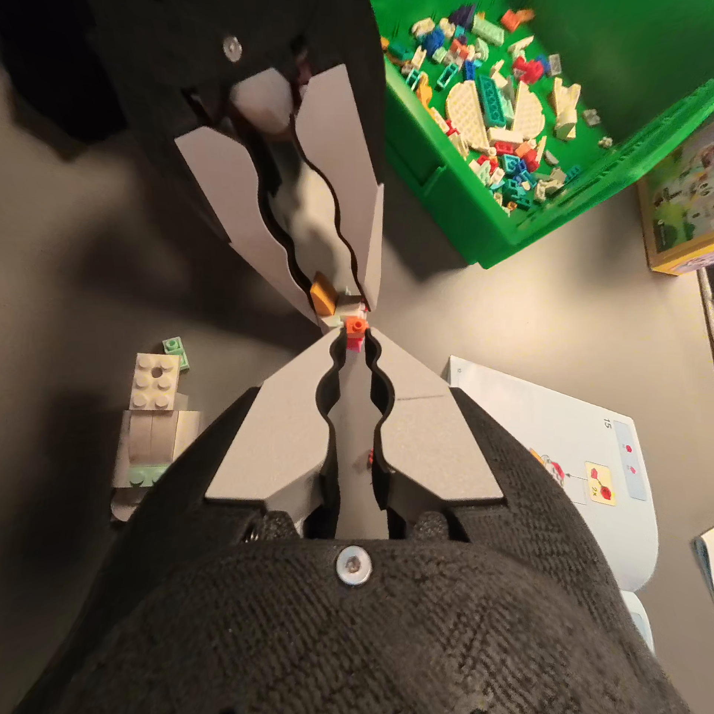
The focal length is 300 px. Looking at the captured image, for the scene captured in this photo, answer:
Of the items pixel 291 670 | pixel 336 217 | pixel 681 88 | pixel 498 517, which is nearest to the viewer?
pixel 291 670

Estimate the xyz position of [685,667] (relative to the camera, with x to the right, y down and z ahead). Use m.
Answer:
(0.231, 0.219, 0.211)

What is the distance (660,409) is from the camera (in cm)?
25.6

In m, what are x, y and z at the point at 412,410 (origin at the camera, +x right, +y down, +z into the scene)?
(0.016, 0.016, 0.087)

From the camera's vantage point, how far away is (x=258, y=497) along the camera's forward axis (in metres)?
0.064

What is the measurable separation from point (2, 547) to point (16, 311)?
102 millimetres

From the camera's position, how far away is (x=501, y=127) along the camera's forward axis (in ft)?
0.817

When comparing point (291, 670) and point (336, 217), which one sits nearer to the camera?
point (291, 670)

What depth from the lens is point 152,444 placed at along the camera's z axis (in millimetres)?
129

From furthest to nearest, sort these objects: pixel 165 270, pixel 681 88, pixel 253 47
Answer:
pixel 681 88, pixel 165 270, pixel 253 47

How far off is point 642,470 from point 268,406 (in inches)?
11.15

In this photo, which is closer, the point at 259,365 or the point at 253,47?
the point at 253,47

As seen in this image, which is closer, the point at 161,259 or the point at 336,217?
the point at 336,217

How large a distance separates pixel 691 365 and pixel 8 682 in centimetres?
49.2

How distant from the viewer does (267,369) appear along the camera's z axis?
16.9 centimetres

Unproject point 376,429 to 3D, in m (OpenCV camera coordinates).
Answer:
(0.005, 0.020, 0.081)

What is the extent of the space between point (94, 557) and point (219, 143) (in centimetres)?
18.2

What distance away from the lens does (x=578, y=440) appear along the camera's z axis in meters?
0.215

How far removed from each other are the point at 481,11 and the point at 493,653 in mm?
457

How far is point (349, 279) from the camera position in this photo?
196mm

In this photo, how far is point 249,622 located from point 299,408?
5.0 centimetres

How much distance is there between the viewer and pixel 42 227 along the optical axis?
0.492ft

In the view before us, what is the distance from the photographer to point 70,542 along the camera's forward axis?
5.12 inches
